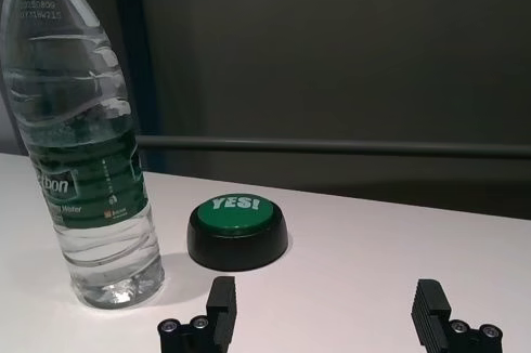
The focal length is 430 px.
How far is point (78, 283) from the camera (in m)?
0.295
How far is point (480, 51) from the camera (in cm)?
77.1
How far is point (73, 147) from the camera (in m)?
0.243
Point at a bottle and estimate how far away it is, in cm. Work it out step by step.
Pixel: (60, 64)
Opposite edges: (28, 150), (133, 122)
Span in pixels = sqrt((133 - 28)^2 + (150 - 122)^2) = 109 px
Actual span: about 5.9 cm
Depth = focal length * actual span / span in pixels = 430 * 5.9 / 109 = 23.3 cm
